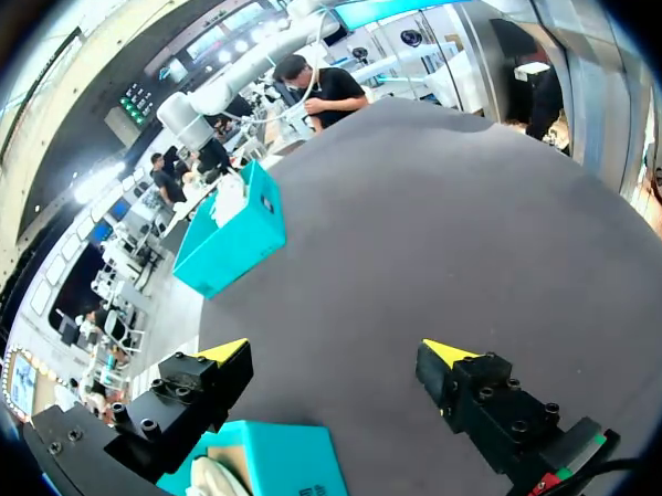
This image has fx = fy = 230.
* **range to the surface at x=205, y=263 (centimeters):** 52.3
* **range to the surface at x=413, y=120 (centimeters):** 64.1
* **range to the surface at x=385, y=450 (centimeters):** 19.3
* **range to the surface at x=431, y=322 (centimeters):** 27.3
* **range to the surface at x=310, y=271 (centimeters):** 45.4
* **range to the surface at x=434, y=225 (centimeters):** 36.3
